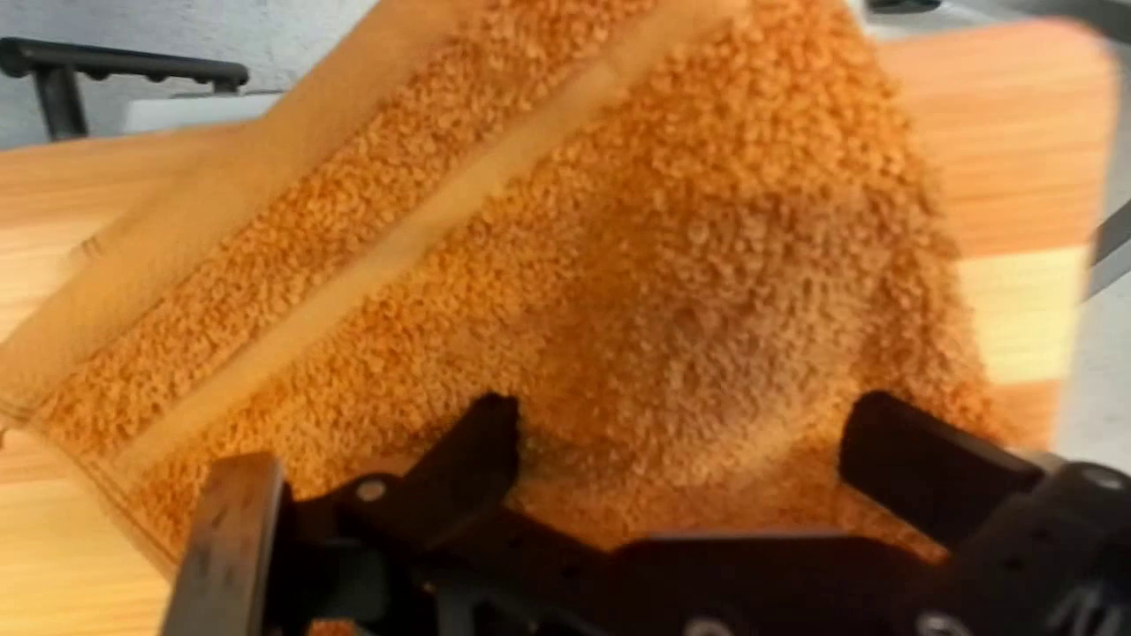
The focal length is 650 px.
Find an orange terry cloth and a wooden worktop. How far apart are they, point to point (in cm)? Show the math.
Orange terry cloth: at (548, 291), depth ≈ 13.2 cm
Wooden worktop: at (1016, 310), depth ≈ 14.9 cm
Difference across the image ≈ 10.7 cm
Depth difference = 14.9 - 13.2 = 1.7 cm
Straight-line distance = √(difference across the image² + depth difference²) = √(10.7² + 1.7²) = 10.8 cm
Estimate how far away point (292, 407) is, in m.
0.140
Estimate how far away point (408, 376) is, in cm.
13.7
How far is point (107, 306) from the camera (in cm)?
13.6
